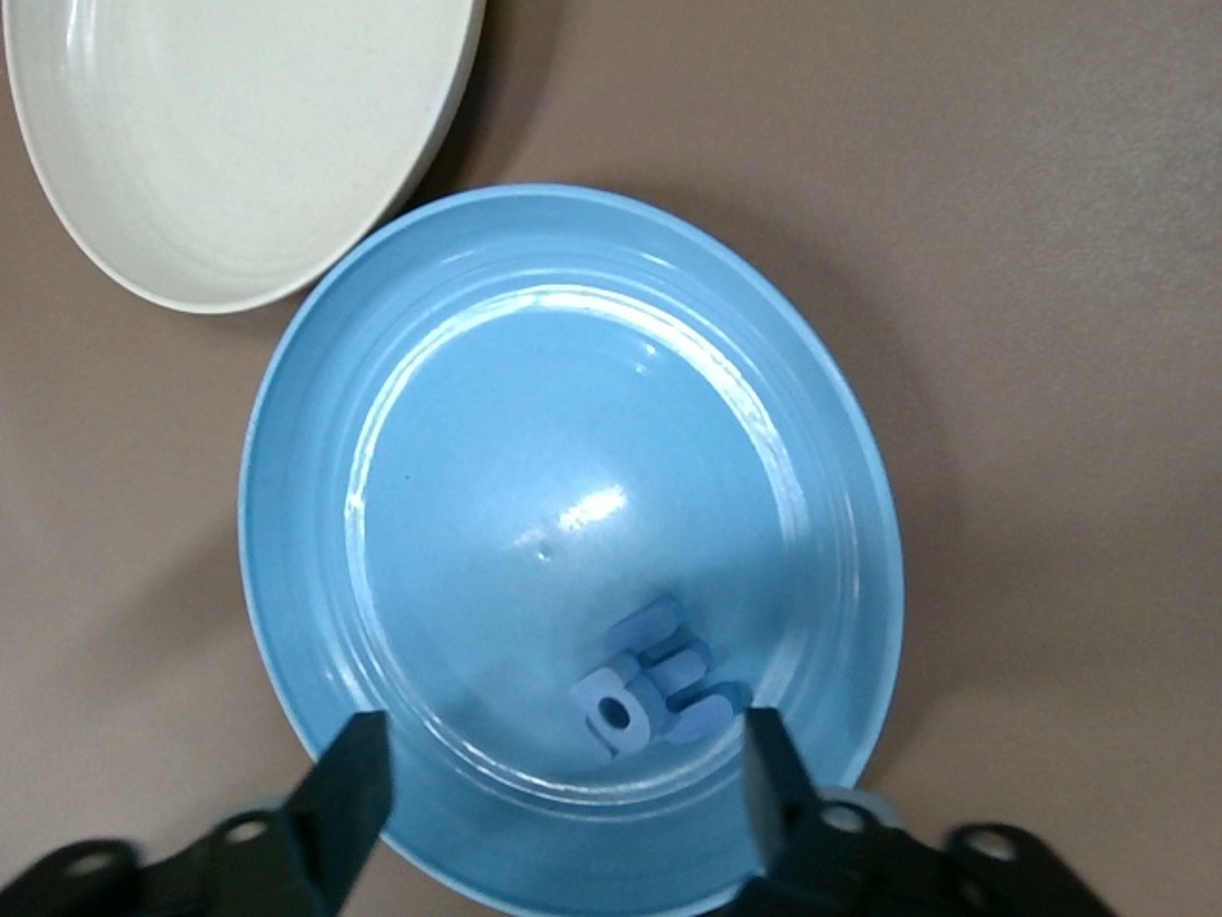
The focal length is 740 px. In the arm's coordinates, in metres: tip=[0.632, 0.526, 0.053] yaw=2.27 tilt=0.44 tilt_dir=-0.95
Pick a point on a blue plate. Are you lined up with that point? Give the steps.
Blue plate: at (545, 415)
Where the gripper would land: (629, 676)
Offset right in the image ≈ -0.031 m
Offset up in the image ≈ 0.069 m
Image right, in the arm's axes = (cos(yaw), sin(yaw)) = (cos(2.27), sin(2.27)) = (-0.644, 0.765)
Image up, in the arm's axes = (-sin(yaw), cos(yaw)) = (-0.765, -0.644)
Move = offset right × image right + offset up × image up = -0.031 × (-0.644, 0.765) + 0.069 × (-0.765, -0.644) = (-0.033, -0.068) m
Target = tip + move = (0.632, 0.526) + (-0.033, -0.068) = (0.599, 0.458) m
Length of the move = √((-0.033)² + (-0.068)²) = 0.076 m
Lined up (within 0.02 m)? 0.076 ≥ 0.02, so no
